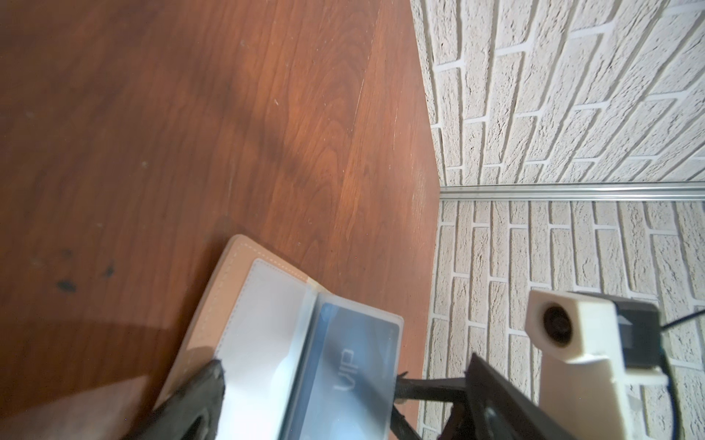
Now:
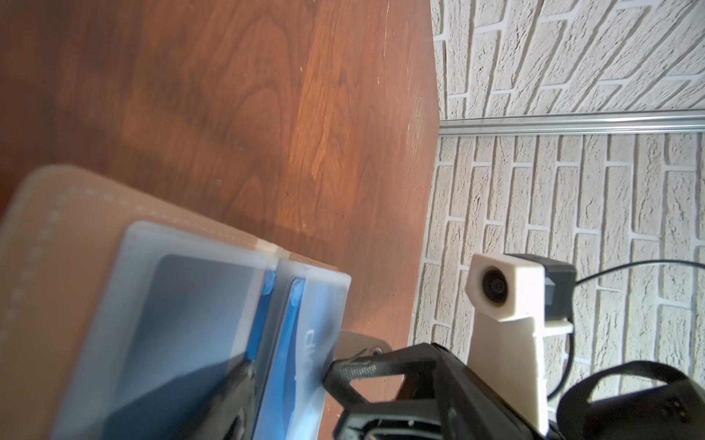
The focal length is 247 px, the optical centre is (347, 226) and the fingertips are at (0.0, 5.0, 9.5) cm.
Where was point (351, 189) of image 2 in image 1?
[370, 247]
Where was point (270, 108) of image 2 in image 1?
[326, 197]
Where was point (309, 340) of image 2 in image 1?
[347, 358]
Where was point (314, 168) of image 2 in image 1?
[347, 233]
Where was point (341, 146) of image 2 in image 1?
[365, 216]
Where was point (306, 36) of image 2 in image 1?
[347, 151]
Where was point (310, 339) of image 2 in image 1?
[348, 358]
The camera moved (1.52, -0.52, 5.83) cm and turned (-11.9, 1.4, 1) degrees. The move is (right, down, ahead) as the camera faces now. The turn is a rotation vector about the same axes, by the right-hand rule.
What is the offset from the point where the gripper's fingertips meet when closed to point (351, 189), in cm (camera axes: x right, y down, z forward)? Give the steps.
In image 1: (370, 247)
Lens distortion: small
With the camera's turn undone = (370, 247) rotated by (11.9, -1.4, -1) degrees = (364, 195)
Parallax in x = 364 - 351 = 13 px
Pixels from centre = 364 - 347 = 17 px
Depth = (focal length * move right - pixels from centre * move ahead) / parallax = (247 * 1.52 - 17 * 5.83) / 13 = (375.44 - 99.11) / 13 = 276.33 / 13 = 21.3 cm
Right of the camera ≈ 0.4 cm
Down from the camera ≈ -3.0 cm
From the fingertips = (right, down, depth) - fingertips = (0.4, -3.0, 21.3) - (0.0, 5.0, 9.5) = (0.4, -8.0, 11.8) cm
Between the fingers? no
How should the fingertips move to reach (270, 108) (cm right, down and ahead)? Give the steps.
In image 1: (326, 197)
Lens distortion: small
With the camera's turn undone = (326, 197) rotated by (11.9, -1.4, -1) degrees = (318, 143)
Parallax in x = 318 - 270 = 48 px
Pixels from centre = 318 - 347 = -29 px
Depth = (focal length * move right - pixels from centre * move ahead) / parallax = (247 * 1.52 - (-29) * 5.83) / 48 = (375.44 - (-169.07)) / 48 = 544.51 / 48 = 11.3 cm
Right of the camera ≈ -3.5 cm
Down from the camera ≈ -5.1 cm
From the fingertips = (right, down, depth) - fingertips = (-3.5, -5.1, 11.3) - (0.0, 5.0, 9.5) = (-3.5, -10.1, 1.8) cm
Between the fingers? no
